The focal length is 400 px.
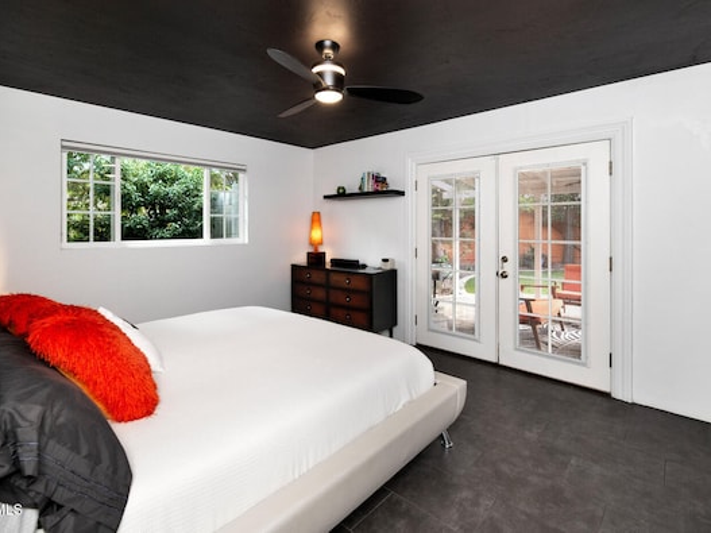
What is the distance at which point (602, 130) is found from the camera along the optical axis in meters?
2.85

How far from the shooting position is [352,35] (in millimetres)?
2105

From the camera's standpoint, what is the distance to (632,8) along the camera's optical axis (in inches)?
73.2

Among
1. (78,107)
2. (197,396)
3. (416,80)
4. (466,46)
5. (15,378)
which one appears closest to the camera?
(15,378)

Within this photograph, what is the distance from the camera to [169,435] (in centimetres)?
125

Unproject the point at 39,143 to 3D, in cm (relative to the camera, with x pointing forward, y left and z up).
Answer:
(309, 241, 94)

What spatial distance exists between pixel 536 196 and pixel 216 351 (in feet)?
8.94

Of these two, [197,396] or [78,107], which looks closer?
[197,396]

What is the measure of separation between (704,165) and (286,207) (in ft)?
12.6

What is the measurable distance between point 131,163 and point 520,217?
6.24 metres

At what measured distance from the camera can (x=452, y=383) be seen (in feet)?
7.19

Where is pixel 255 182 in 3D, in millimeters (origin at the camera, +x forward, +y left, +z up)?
(4457, 1113, 936)

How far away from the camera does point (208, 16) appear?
6.47 feet

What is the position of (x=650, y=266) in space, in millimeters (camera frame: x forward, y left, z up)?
(2687, -2050, 0)

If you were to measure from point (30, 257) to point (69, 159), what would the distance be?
1768 millimetres

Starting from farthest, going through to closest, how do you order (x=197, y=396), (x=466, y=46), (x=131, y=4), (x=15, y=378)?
(x=466, y=46) > (x=131, y=4) > (x=197, y=396) > (x=15, y=378)

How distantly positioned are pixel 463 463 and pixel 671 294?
72.9 inches

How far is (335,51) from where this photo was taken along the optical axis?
2227 millimetres

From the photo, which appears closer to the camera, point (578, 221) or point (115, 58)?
point (115, 58)

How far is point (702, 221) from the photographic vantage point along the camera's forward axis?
2469 mm

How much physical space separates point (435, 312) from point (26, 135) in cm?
374

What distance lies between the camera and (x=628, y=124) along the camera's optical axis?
2729 mm

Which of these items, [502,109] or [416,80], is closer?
[416,80]
